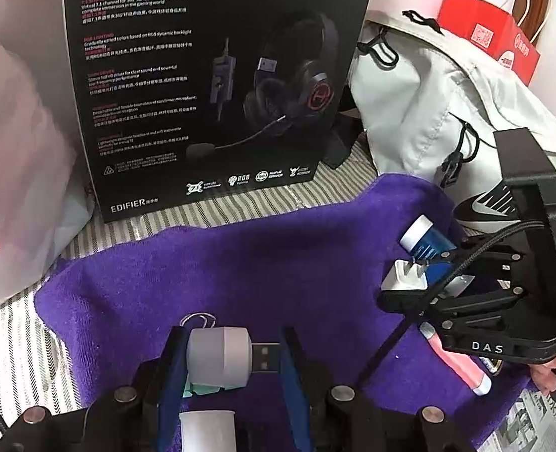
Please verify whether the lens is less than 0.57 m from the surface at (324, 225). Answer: yes
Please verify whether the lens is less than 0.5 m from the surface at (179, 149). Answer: yes
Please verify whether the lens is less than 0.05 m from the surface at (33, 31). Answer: no
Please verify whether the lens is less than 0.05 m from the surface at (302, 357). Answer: no
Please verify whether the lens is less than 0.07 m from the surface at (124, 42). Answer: no
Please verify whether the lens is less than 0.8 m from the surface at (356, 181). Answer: yes
